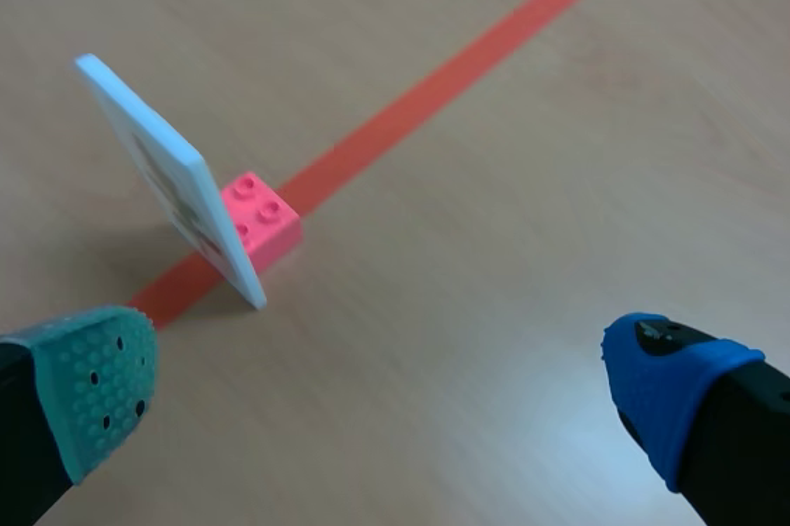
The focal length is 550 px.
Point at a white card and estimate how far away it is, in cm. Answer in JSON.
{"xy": [169, 162], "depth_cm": 15.8}
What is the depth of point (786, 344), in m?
0.24
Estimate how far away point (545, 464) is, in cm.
21.8
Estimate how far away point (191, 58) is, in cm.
28.9
